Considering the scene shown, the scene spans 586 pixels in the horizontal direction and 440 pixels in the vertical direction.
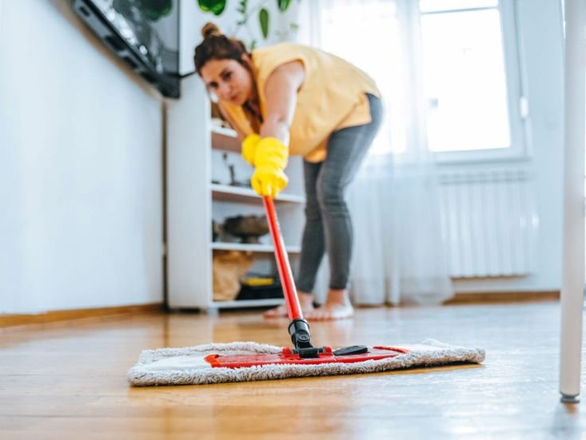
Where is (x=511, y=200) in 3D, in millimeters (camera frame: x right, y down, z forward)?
(1046, -94, 2846)

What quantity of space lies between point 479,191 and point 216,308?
138 cm

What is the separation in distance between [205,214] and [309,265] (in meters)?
0.68

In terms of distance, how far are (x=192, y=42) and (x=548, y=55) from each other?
1.74 meters

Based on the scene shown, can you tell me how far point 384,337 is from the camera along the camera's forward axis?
105 cm

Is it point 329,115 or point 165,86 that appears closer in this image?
point 329,115

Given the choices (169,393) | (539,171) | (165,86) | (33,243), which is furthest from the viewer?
(539,171)

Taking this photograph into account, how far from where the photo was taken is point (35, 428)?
420mm

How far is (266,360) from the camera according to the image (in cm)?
66

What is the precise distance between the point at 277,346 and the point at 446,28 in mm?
2631

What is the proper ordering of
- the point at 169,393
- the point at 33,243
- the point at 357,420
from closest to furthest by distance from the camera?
the point at 357,420, the point at 169,393, the point at 33,243

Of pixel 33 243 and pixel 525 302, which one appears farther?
pixel 525 302

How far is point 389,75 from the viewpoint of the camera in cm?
288

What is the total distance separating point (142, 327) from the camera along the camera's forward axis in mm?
1517

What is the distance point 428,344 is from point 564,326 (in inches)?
15.7

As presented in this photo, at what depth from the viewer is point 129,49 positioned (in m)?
2.00

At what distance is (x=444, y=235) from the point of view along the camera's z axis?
2861mm

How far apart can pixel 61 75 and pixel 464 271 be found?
199 cm

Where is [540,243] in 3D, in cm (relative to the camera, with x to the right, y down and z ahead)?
(121, 11, 289)

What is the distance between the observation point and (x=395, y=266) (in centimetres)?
276

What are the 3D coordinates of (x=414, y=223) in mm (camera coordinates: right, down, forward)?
(568, 17, 2777)

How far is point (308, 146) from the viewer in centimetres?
185
